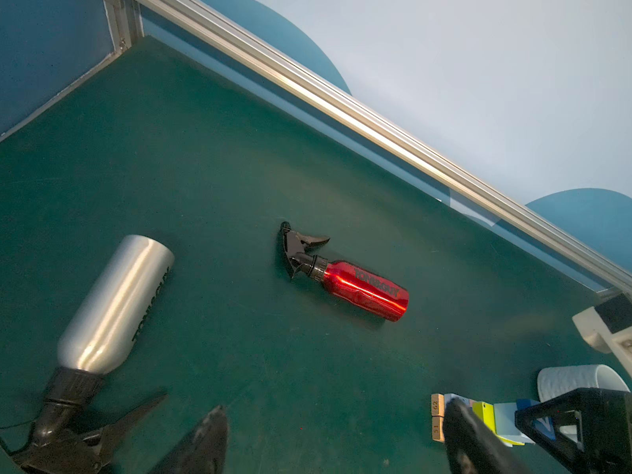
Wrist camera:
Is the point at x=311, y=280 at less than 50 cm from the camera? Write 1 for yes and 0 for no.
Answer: 1
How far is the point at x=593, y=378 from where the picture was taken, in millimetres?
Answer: 345 mm
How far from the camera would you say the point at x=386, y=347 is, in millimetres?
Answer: 345 mm
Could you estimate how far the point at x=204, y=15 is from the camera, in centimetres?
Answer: 38.9 cm
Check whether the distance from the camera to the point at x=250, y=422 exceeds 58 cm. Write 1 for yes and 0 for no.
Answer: 0
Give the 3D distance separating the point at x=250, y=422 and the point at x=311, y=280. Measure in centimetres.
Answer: 16.3 cm
